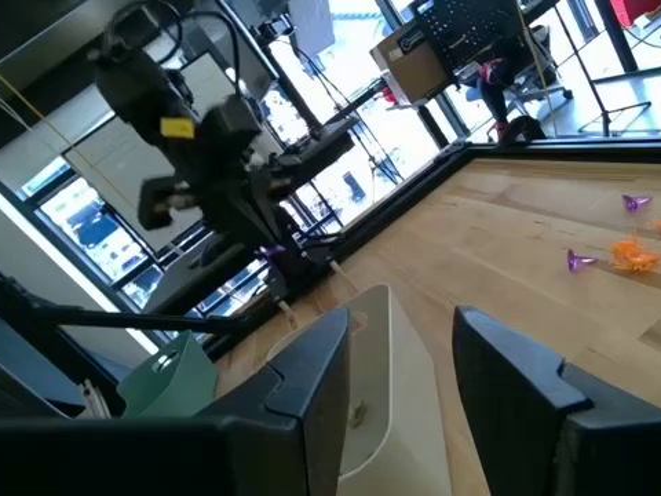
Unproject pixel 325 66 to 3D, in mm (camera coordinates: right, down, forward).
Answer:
(-30, -1403, 3466)

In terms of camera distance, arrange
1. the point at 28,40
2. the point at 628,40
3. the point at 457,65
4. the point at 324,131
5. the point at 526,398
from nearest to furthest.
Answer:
1. the point at 526,398
2. the point at 324,131
3. the point at 457,65
4. the point at 628,40
5. the point at 28,40

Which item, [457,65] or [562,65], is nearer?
[457,65]

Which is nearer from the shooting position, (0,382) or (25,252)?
(0,382)

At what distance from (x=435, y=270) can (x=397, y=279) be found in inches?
2.42

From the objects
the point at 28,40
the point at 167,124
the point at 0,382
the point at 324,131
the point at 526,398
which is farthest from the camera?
the point at 28,40

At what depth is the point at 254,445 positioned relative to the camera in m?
0.041

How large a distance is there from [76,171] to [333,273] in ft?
11.252

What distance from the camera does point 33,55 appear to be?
3.426 metres

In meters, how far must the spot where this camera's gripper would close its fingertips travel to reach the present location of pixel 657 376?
0.228

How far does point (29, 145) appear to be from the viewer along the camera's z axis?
355.2cm

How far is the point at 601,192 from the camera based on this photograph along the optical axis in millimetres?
434

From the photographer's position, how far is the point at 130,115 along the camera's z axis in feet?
1.431

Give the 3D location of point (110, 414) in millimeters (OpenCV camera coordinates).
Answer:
(-346, 263, 731)

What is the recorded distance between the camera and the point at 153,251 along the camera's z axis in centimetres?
363.7

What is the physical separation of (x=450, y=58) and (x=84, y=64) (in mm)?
2796

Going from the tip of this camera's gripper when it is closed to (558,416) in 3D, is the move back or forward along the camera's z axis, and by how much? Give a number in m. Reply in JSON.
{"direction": "back", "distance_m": 0.051}

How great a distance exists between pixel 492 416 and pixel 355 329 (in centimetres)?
34.1

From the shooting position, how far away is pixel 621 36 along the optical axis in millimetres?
2874

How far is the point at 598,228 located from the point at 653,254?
0.250 feet

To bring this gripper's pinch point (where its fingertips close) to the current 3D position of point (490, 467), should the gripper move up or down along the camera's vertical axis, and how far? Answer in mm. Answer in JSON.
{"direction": "down", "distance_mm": 22}

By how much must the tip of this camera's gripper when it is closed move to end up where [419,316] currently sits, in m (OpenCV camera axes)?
(0.076, 0.054, 0.360)

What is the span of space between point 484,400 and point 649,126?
2.753 m

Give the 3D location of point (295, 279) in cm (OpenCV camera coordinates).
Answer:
(-5.7, 5.2, 76.3)

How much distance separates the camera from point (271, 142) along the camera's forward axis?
146.9cm

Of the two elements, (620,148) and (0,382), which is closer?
(620,148)

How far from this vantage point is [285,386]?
6.7cm
